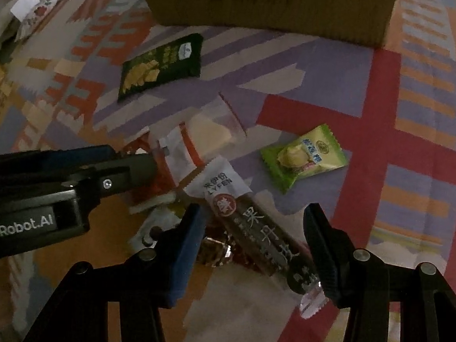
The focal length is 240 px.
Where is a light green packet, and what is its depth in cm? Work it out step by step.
Pixel: (316, 152)
Edge pixels: (269, 172), (337, 141)
Span in pixels = √((337 − 269)² + (172 − 141)²) = 75 px
True span ≈ 4.6 cm
Distance = focal length × true span ÷ span in pixels = 240 × 4.6 ÷ 75 = 14.7 cm
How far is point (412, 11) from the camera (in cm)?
18.3
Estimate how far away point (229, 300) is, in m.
0.119
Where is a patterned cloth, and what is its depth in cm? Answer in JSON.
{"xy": [443, 121], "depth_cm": 13.4}
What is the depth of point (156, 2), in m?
0.197
